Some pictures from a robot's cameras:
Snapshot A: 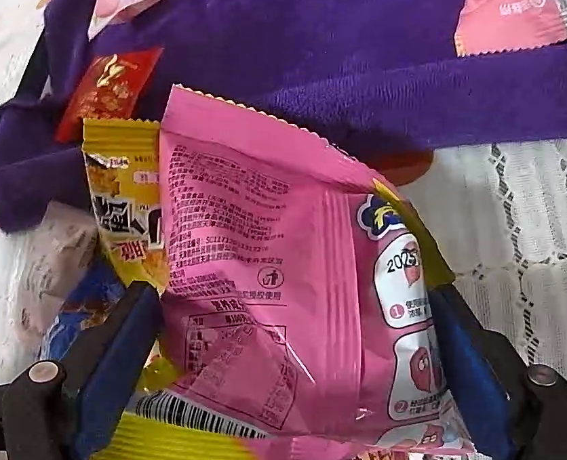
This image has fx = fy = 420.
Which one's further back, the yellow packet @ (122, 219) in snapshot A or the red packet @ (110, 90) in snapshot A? red packet
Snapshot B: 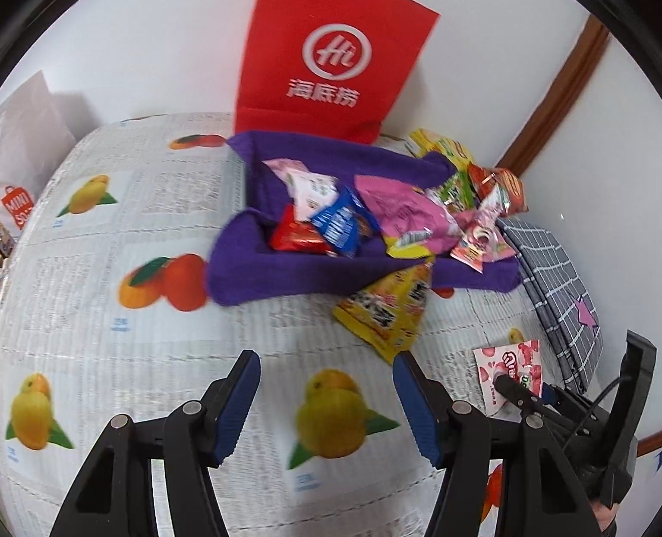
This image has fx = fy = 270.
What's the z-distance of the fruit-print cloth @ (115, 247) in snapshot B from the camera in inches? 7.2
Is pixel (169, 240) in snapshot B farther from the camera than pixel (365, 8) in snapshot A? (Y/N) Y.
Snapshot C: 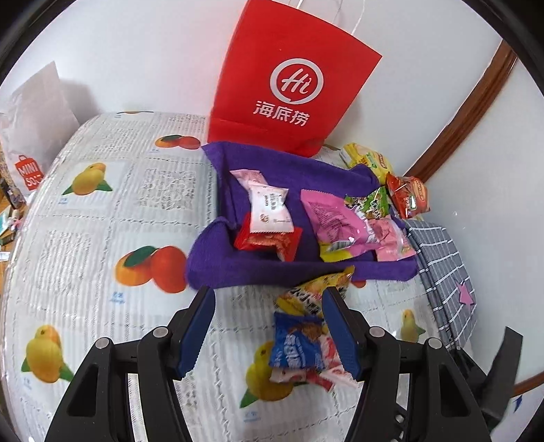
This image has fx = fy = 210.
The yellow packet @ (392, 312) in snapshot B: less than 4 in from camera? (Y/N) N.
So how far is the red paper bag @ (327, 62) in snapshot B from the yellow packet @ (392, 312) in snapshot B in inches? 12.1
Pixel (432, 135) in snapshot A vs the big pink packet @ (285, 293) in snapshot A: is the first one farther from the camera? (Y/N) Y.
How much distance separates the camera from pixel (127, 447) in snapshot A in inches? 3.4
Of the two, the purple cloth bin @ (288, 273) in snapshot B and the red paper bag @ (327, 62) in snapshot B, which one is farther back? red paper bag
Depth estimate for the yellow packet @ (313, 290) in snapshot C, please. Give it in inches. 8.2
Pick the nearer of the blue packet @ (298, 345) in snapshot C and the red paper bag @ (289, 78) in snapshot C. blue packet
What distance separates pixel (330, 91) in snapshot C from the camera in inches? 11.7
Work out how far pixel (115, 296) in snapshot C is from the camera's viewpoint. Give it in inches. 6.2
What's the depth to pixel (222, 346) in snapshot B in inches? 6.6
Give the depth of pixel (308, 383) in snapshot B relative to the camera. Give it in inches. 6.8
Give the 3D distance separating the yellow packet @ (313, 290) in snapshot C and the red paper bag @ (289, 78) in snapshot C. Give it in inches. 11.7
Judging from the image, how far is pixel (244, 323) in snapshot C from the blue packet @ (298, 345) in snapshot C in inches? 2.3
